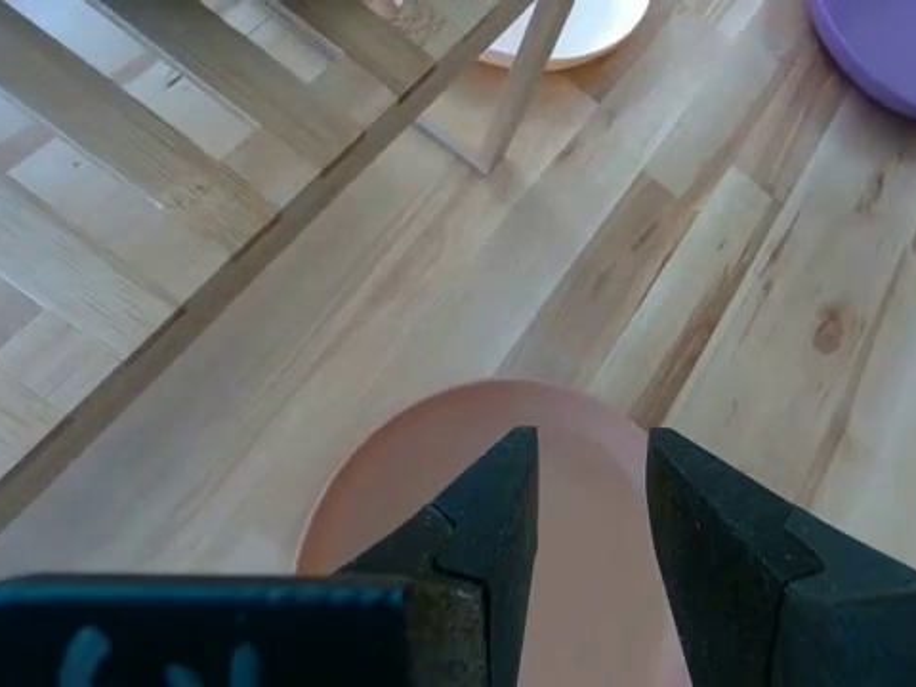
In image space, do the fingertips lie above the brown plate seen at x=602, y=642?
Yes.
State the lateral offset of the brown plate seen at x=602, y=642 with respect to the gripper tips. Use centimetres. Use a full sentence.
I need to move sideways to line up with the brown plate seen at x=602, y=642, and the move is 1.7 cm to the right.
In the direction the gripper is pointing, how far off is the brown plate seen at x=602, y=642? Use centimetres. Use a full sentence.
The forward offset of the brown plate seen at x=602, y=642 from the gripper's fingertips along the gripper's pointing direction is 12.9 cm.
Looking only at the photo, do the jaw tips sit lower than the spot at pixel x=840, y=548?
No.
